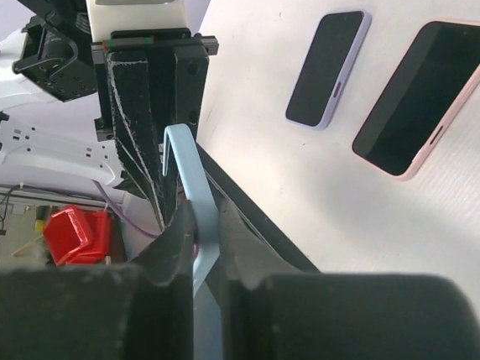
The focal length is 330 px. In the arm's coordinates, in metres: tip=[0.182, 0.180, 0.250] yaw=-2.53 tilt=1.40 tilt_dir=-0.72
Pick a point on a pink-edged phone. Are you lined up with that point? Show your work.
Pink-edged phone: at (414, 99)
Spot straight below the gripper: (442, 249)
Error right in the picture: about 0.015 m (measured parallel to the ground, though from here the point appears left of the landing spot)
Error up in the picture: about 0.138 m
Picture right, in the arm's axes = (cos(yaw), sin(yaw)) = (cos(-2.53), sin(-2.53)) = (-0.819, -0.574)
Picture up, in the arm's axes = (-sin(yaw), cos(yaw)) = (0.574, -0.819)
Move = error right * picture right + error up * picture up = 0.015 * (-0.819, -0.574) + 0.138 * (0.574, -0.819) = (0.067, -0.122) m
New position = tip + move = (0.182, 0.180) + (0.067, -0.122) = (0.249, 0.058) m
Distance to move = sqrt(0.067^2 + (-0.122)^2) = 0.139 m
Lined up (within 0.02 m)? 0.139 >= 0.02, so no
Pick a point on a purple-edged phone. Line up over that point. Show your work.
Purple-edged phone: at (326, 66)
Spot straight below the gripper: (442, 249)
Error right in the picture: about -0.069 m
Error up in the picture: about 0.233 m
Picture right, in the arm's axes = (cos(yaw), sin(yaw)) = (cos(-2.53), sin(-2.53)) = (-0.819, -0.574)
Picture up, in the arm's axes = (-sin(yaw), cos(yaw)) = (0.574, -0.819)
Move = error right * picture right + error up * picture up = -0.069 * (-0.819, -0.574) + 0.233 * (0.574, -0.819) = (0.190, -0.151) m
New position = tip + move = (0.182, 0.180) + (0.190, -0.151) = (0.372, 0.029) m
Distance to move = sqrt(0.190^2 + (-0.151)^2) = 0.243 m
Lined up already (within 0.02 m)? 0.243 >= 0.02, so no
